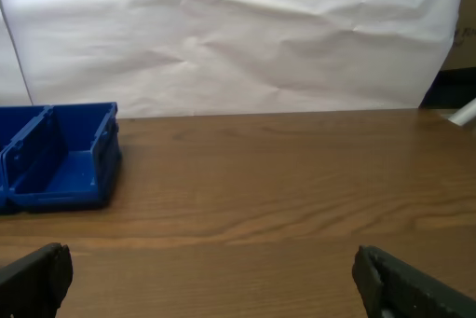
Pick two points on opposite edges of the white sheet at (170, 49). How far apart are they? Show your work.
True size: about 79.1 cm
Opposite edges: (20, 49), (449, 49)
Size in the image = 449 - 20 = 429 px
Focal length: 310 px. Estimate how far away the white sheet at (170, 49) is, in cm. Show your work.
Distance from the camera = focal length * true size / size in the image = 310 * 79.1 / 429 = 57.2 cm
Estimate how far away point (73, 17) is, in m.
0.49
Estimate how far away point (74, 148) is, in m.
0.48
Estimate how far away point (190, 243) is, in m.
0.32
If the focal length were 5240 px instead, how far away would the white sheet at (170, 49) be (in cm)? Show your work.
Distance from the camera = focal length * true size / size in the image = 5240 * 79.1 / 429 = 966.2 cm
